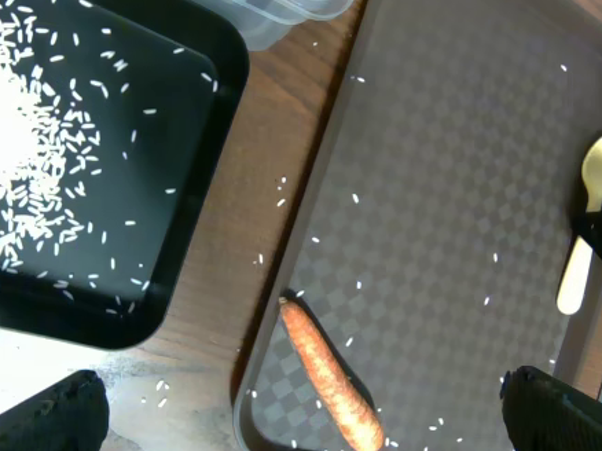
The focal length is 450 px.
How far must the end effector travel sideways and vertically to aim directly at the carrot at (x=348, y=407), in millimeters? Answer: 32 to the right, then 164 down
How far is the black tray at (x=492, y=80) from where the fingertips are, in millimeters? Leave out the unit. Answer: 335
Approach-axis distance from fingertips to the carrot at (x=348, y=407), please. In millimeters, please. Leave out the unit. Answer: 147
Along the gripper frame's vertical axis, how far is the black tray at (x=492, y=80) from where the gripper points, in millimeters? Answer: 27 up
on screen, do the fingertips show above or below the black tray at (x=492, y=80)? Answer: below
